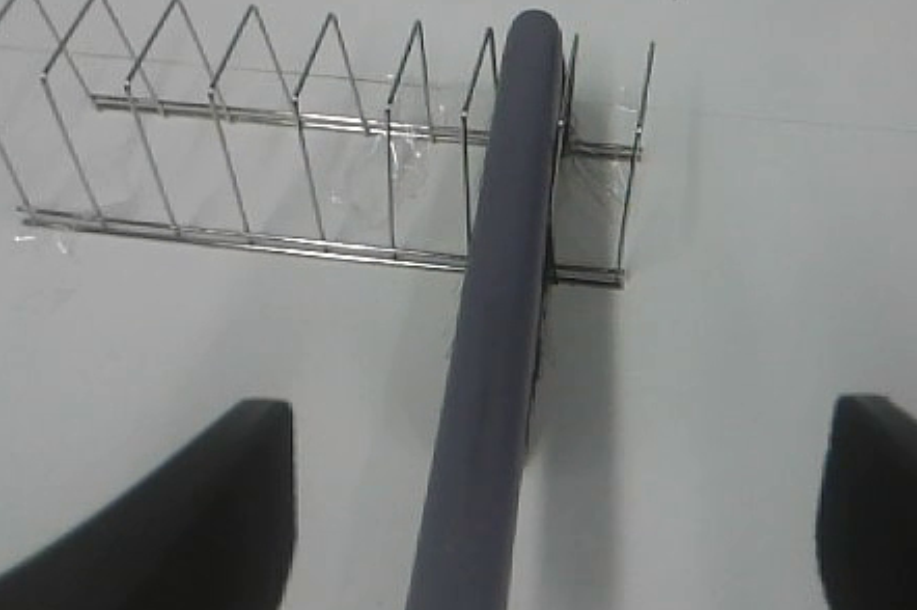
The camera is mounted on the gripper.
Is the brush handle right of the gripper or left of it?
a) right
b) left
b

How far is the brush handle from me, looking through this camera?
a) 9.7 centimetres
b) 18.2 centimetres
c) 34.0 centimetres
d) 63.8 centimetres
c

